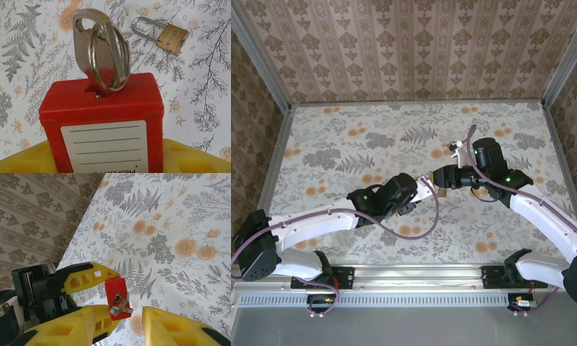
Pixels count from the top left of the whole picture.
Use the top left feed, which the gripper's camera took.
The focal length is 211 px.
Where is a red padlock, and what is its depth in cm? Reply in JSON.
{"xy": [102, 107], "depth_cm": 6.2}
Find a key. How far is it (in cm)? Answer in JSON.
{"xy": [99, 53], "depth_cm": 7.0}
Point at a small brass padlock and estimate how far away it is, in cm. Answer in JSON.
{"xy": [169, 36], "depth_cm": 24.0}
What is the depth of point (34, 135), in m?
0.323
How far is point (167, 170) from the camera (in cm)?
7.0
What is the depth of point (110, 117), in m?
0.062
